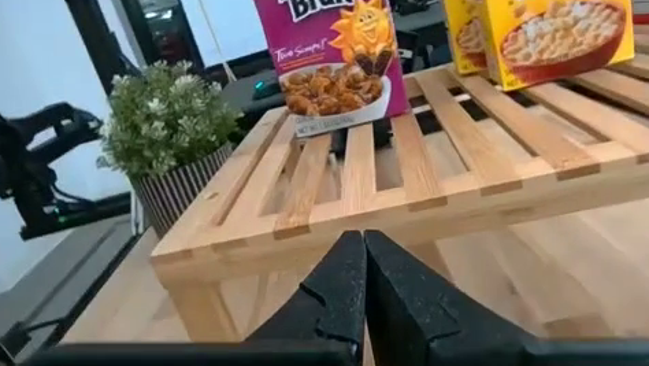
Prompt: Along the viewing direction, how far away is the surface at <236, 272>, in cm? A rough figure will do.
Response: approximately 18cm

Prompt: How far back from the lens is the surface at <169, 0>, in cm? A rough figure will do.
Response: approximately 299cm

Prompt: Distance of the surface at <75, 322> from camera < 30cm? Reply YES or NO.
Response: NO

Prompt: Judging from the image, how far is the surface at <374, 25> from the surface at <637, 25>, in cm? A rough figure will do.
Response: approximately 20cm

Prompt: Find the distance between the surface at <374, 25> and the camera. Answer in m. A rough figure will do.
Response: approximately 0.25m

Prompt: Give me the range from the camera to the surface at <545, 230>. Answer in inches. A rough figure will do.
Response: approximately 16in

